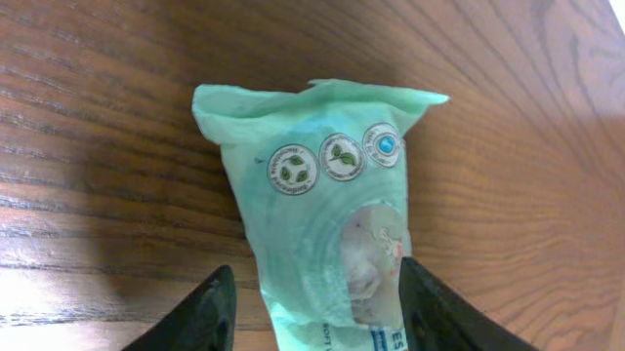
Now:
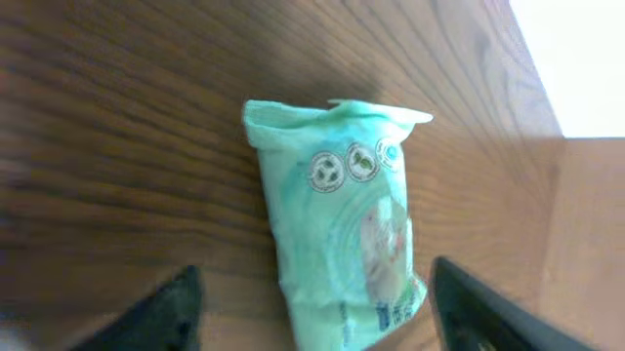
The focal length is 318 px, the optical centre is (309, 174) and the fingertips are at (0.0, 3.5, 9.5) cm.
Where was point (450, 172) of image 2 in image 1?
[493, 161]
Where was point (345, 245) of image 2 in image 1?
[322, 257]
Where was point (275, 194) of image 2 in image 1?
[238, 195]
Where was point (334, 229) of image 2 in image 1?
[307, 238]
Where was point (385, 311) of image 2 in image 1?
[382, 333]
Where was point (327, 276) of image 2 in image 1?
[303, 292]
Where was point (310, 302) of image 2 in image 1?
[289, 319]
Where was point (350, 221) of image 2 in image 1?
[327, 229]
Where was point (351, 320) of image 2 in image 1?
[336, 342]
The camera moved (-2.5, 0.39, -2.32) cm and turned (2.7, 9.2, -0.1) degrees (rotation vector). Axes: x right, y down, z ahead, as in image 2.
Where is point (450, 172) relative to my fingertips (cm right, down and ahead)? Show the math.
In image 1: (493, 161)
Lens distortion: small
Without the rotation = (493, 161) rotated by (-2.7, -9.2, 0.1) degrees = (430, 177)
Shift in x = 430 − 450 = -20 px
Pixels from centre = 430 − 309 = 121 px
Depth = (focal length × move right − pixels from centre × move ahead) ÷ shift = (318 × (-2.5) − 121 × (-2.32)) ÷ (-20) = (-795 − (-280.72)) ÷ (-20) = -514.28 ÷ (-20) = 25.7 cm
Right of the camera = (x − centre x) × depth ÷ focal length = (450 − 309) × 25.7 ÷ 318 = 11.4 cm
Down from the camera = (y − centre y) × depth ÷ focal length = (172 − 174) × 25.7 ÷ 318 = -0.2 cm
Offset = (right, down, depth) − fingertips = (11.4, -0.2, 25.7) − (0.0, 3.5, 9.5) = (11.4, -3.7, 16.2) cm
Between the fingers? no
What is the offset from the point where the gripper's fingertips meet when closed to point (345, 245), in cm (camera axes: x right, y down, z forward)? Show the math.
In image 1: (322, 257)
Lens distortion: small
Without the rotation = (322, 257) rotated by (-2.7, -9.2, 0.1) degrees = (270, 274)
Shift in x = 270 − 345 = -75 px
Pixels from centre = 270 − 309 = -39 px
Depth = (focal length × move right − pixels from centre × move ahead) ÷ shift = (318 × (-2.5) − (-39) × (-2.32)) ÷ (-75) = (-795 − 90.48) ÷ (-75) = -885.48 ÷ (-75) = 11.8 cm
Right of the camera = (x − centre x) × depth ÷ focal length = (345 − 309) × 11.8 ÷ 318 = 1.3 cm
Down from the camera = (y − centre y) × depth ÷ focal length = (245 − 174) × 11.8 ÷ 318 = 2.6 cm
Offset = (right, down, depth) − fingertips = (1.3, 2.6, 11.8) − (0.0, 3.5, 9.5) = (1.3, -0.9, 2.3) cm
Between the fingers? no
